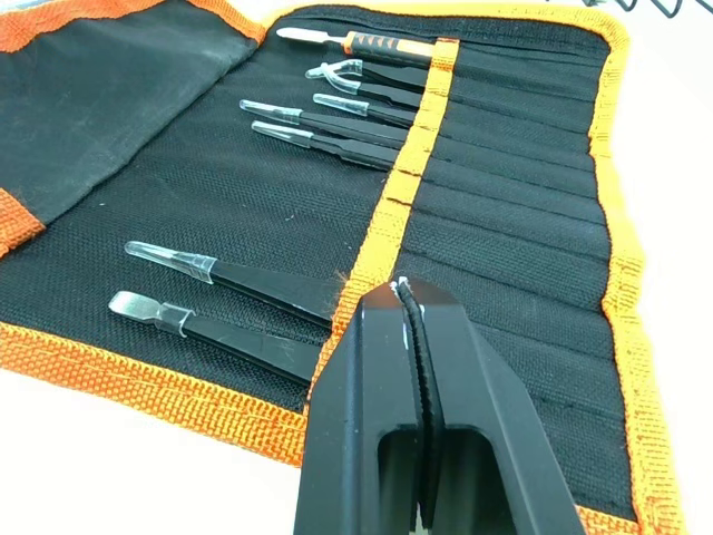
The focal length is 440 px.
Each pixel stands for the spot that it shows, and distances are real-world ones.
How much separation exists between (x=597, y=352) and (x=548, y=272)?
0.026 metres

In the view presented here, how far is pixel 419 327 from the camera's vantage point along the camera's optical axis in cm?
7.3

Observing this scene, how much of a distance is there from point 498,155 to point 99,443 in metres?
0.148

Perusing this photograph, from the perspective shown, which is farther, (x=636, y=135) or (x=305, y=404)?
(x=636, y=135)

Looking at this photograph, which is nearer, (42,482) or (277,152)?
(42,482)

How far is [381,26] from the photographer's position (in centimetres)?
21.1

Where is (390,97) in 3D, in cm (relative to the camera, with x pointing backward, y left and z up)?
(-18.2, -1.5, 7.0)

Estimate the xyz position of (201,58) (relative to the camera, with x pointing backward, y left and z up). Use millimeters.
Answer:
(-185, 65, 88)

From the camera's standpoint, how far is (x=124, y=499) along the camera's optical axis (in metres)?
0.088

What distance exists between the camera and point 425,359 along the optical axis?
0.067 metres

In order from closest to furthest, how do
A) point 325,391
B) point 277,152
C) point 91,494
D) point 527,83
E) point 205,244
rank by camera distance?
point 325,391
point 91,494
point 205,244
point 277,152
point 527,83

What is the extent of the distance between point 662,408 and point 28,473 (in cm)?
14.0

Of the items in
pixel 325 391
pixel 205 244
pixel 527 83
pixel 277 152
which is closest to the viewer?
pixel 325 391

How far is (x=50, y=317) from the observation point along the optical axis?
0.357ft

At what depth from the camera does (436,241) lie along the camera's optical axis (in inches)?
5.06

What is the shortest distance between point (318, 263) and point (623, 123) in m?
0.135

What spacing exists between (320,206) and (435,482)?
0.309 ft

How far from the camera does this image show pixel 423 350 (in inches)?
2.69

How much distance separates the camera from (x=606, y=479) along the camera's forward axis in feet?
0.291

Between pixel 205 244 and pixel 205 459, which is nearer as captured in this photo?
pixel 205 459

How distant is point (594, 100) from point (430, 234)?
0.110 m

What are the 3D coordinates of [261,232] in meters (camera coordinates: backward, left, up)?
(-0.131, 0.028, 0.010)

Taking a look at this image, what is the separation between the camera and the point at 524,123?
0.172 m
